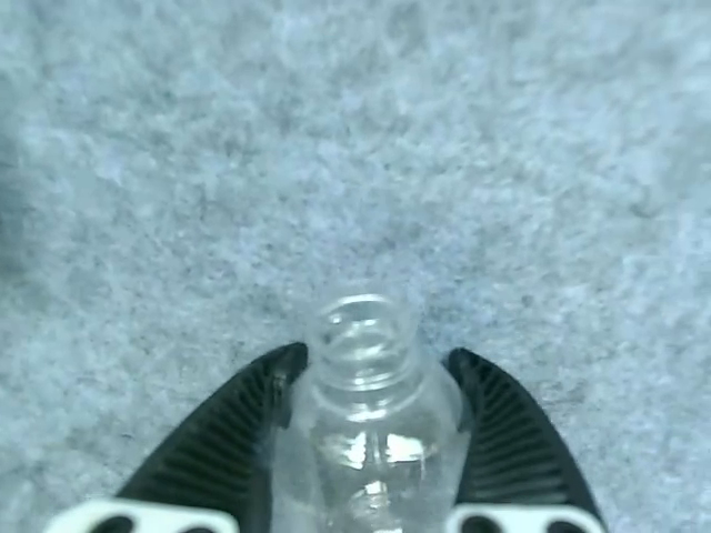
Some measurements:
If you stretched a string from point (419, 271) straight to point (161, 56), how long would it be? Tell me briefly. distance from point (419, 271) to point (161, 56) is roughly 6.6 cm
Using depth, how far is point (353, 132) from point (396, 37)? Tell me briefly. Point (353, 132) and point (396, 37) sit about 1.9 cm from each other.
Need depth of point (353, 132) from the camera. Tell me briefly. The camera sees point (353, 132) at a depth of 9.8 cm.
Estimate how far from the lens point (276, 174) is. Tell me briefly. From where the picture was taken, point (276, 174) is about 10.2 cm away.
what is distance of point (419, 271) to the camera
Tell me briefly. Point (419, 271) is at a depth of 11.0 cm.
